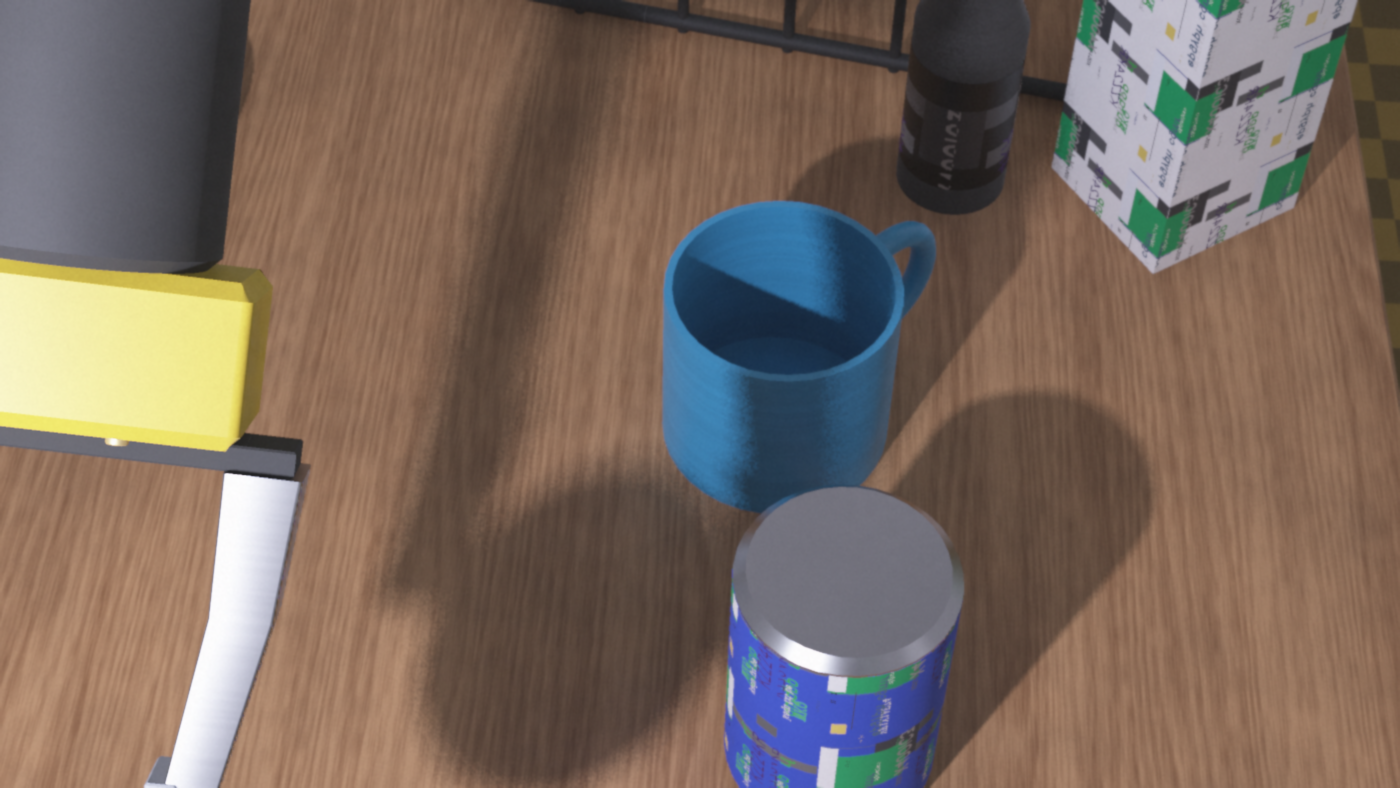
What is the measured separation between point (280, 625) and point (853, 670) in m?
0.241

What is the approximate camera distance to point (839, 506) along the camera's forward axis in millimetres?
780

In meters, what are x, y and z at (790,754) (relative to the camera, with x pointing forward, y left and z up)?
(0.789, -0.030, -0.118)

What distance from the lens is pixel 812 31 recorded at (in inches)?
42.64

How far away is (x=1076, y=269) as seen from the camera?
0.995m

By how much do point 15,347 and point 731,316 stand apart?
468 millimetres

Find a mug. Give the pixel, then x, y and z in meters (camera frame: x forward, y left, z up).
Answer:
(784, 322), at (0.956, -0.034, 0.028)

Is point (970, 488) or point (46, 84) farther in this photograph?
point (970, 488)

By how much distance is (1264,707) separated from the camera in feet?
2.834

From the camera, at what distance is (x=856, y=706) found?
2.488 feet

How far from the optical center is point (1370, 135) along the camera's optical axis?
2012 millimetres

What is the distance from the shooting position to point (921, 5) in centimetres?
95.6

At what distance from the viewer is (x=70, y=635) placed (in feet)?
2.866

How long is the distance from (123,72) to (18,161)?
0.028 meters

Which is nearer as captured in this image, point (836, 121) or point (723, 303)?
point (723, 303)

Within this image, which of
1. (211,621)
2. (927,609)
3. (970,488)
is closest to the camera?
(211,621)

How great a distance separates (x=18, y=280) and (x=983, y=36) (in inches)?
20.33

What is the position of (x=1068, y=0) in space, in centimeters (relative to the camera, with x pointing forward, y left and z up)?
(109.9, -16.9, 18.0)
